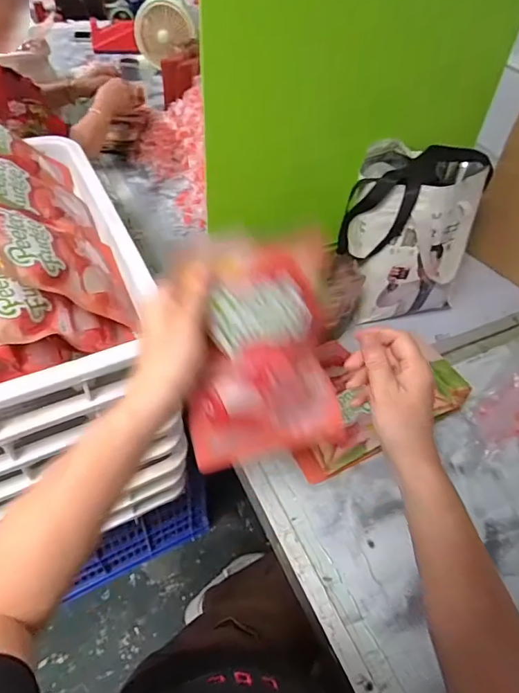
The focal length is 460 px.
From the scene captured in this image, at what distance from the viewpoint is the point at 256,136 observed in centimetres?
65.8

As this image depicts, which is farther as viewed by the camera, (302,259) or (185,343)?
(302,259)

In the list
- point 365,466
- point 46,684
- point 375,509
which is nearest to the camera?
point 375,509

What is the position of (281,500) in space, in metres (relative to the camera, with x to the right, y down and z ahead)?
(0.031, 0.220, 0.651)

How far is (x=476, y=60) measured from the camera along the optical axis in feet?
2.597

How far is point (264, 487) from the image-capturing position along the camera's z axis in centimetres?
66.3

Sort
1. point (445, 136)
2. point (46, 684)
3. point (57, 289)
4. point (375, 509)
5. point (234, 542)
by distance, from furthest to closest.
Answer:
point (234, 542) → point (46, 684) → point (445, 136) → point (375, 509) → point (57, 289)

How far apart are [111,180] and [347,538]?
1.010 m

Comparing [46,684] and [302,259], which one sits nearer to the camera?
[302,259]

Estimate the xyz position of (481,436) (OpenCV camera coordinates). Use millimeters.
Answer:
(344, 139, 710)

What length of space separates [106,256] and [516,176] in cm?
91.3

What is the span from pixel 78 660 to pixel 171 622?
0.216 metres

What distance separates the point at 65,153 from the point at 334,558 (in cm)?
73.7

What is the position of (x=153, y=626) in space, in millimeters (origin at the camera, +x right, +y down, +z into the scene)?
(-256, 673, 1098)

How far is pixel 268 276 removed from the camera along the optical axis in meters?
0.418

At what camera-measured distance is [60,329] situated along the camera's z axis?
472 mm

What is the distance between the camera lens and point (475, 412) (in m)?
0.767

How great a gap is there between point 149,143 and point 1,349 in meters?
0.983

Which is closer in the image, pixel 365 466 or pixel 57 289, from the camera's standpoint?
pixel 57 289

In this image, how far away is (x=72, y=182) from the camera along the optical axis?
0.743 metres

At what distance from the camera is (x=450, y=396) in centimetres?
72.3

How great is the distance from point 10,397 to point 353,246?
0.596 m

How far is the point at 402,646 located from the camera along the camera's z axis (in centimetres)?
55.2
